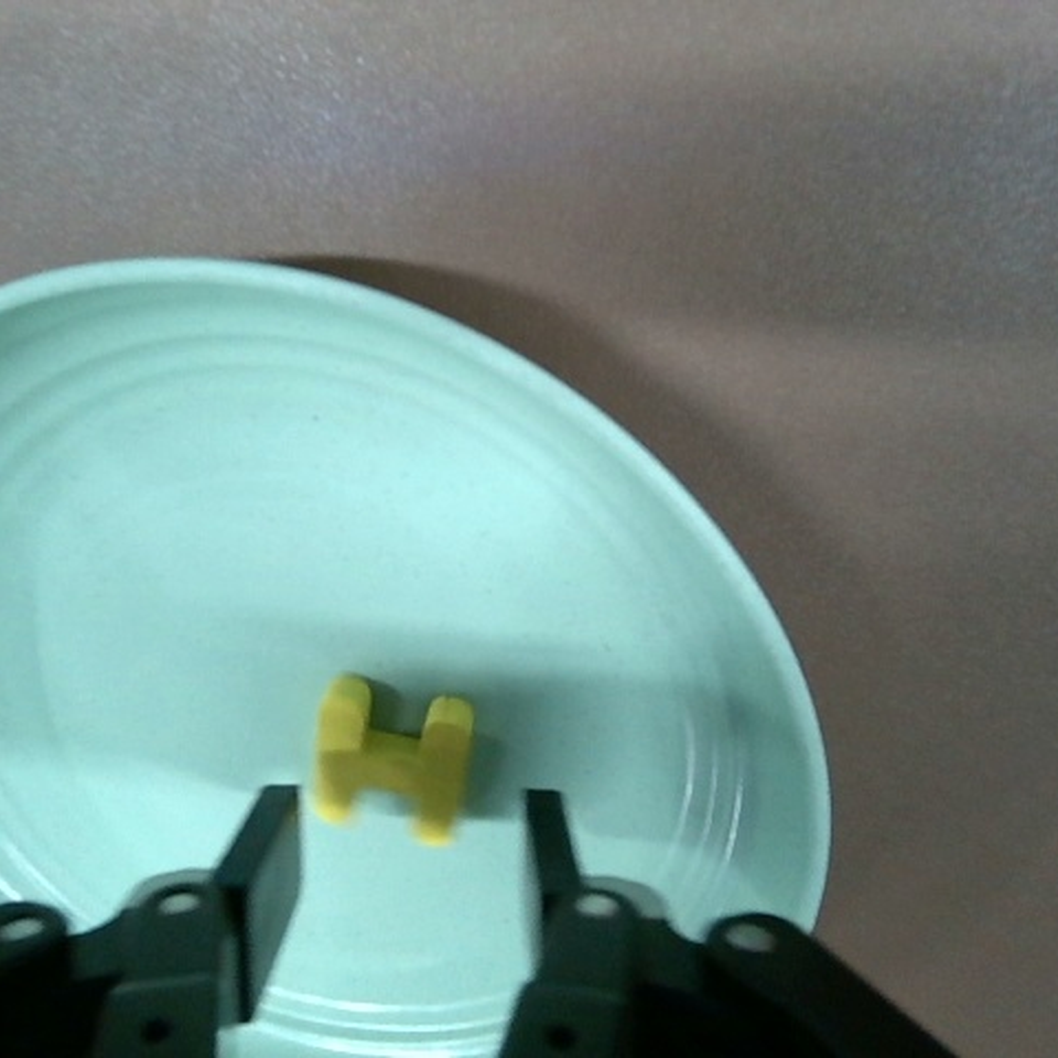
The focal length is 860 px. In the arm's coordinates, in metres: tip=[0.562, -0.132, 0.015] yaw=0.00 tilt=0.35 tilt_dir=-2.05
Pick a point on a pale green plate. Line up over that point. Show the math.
Pale green plate: at (82, 554)
Spot straight below the gripper: (412, 853)
Gap right in the image ~ -0.069 m
Gap up in the image ~ 0.053 m
Image right, in the arm's axes = (cos(yaw), sin(yaw)) = (cos(0.00), sin(0.00)) = (1.000, 0.000)
Image up, in the arm's axes = (-sin(yaw), cos(yaw)) = (0.000, 1.000)
Move = gap right * image right + gap up * image up = -0.069 * (1.000, 0.000) + 0.053 * (0.000, 1.000) = (-0.069, 0.053) m
Target = tip + move = (0.562, -0.132) + (-0.069, 0.053) = (0.493, -0.079) m
Distance to move = sqrt((-0.069)**2 + 0.053**2) = 0.087 m
Lined up already (within 0.02 m)? 0.087 >= 0.02, so no
